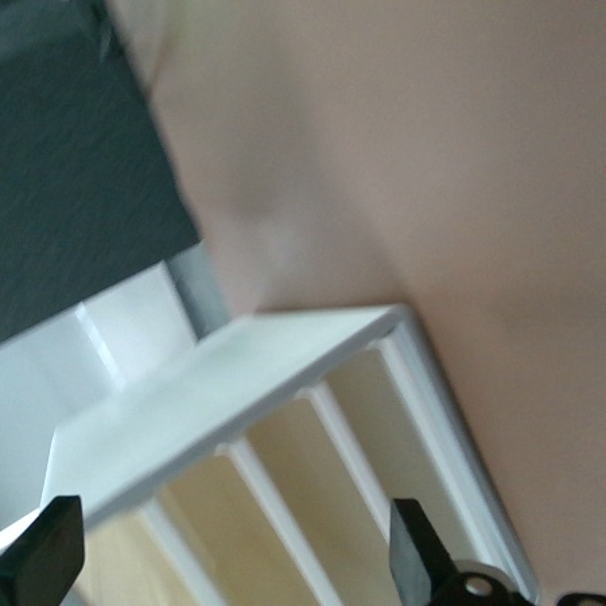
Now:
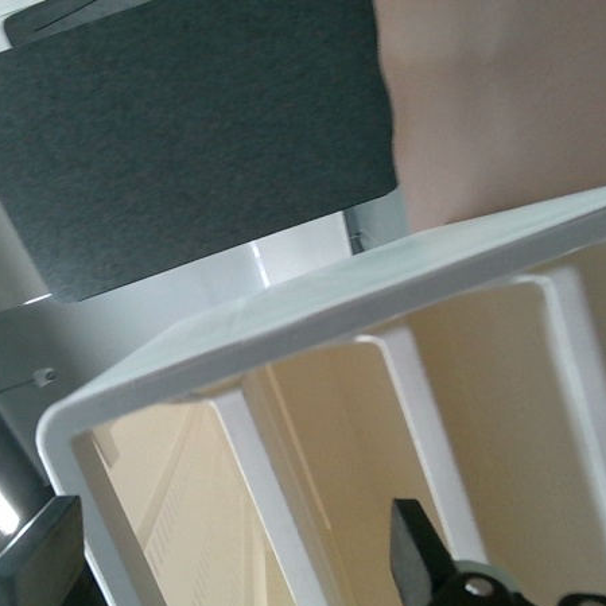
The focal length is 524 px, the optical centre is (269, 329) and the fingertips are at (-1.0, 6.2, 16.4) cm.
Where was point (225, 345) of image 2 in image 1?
[139, 477]
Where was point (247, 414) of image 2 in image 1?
[159, 511]
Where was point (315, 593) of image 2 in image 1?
out of view
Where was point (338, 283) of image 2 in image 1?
[193, 402]
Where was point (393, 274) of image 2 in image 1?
[228, 403]
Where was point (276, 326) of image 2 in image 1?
[168, 459]
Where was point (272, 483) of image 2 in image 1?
[183, 549]
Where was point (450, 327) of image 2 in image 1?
[269, 422]
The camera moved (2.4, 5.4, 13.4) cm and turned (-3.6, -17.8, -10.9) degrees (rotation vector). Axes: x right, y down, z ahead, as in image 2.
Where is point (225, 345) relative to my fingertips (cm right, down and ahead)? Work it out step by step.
Same point in image 1: (139, 477)
Lens distortion: small
Corrected for the turn = (139, 477) rotated by (3.6, 17.8, 10.9) degrees = (283, 427)
Disparity in y = 427 - 345 = 82 px
Pixels from centre = 427 - 329 = 98 px
Depth = (focal length * move down - pixels from centre * move ahead) / disparity = (524 * 5.4 - 98 * 13.4) / 82 = (2829.6 - 1313.2) / 82 = 1516.4 / 82 = 18.5 cm
Right of the camera = (x - centre x) * depth / focal length = (225 - 269) * 18.5 / 524 = -1.6 cm
Down from the camera = (y - centre y) * depth / focal length = (345 - 329) * 18.5 / 524 = 0.6 cm
Offset = (right, down, depth) - fingertips = (-1.6, 0.6, 18.5) - (-1.0, 6.2, 16.4) = (-0.6, -5.6, 2.1) cm
If I closed now, would that point be between the fingertips? no
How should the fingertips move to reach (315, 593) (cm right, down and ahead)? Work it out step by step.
Same point in image 1: out of view, so can't triangulate
Depth: about 21.0 cm
Right of the camera = (x - centre x) * depth / focal length = (315 - 269) * 21.0 / 524 = 1.8 cm
Down from the camera = (y - centre y) * depth / focal length = (593 - 329) * 21.0 / 524 = 10.6 cm
Offset = (right, down, depth) - fingertips = (1.8, 10.6, 21.0) - (-1.0, 6.2, 16.4) = (2.8, 4.4, 4.6) cm
If I closed now, would that point be between the fingertips? no
